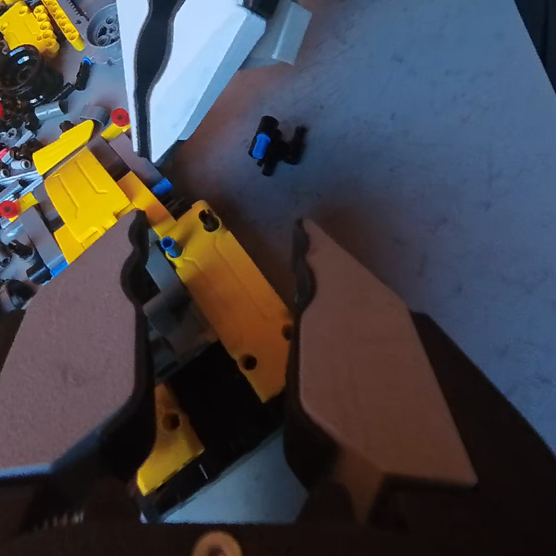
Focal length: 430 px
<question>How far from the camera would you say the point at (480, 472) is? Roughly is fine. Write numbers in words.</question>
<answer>seven centimetres</answer>
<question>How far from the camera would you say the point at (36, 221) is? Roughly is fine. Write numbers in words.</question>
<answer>sixteen centimetres</answer>
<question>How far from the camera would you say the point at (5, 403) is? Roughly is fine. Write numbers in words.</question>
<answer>seven centimetres</answer>
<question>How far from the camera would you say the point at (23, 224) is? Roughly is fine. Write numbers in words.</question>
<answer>seventeen centimetres</answer>
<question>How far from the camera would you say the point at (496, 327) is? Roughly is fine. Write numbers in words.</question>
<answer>sixteen centimetres</answer>
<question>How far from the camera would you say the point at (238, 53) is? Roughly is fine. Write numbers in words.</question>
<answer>thirteen centimetres</answer>
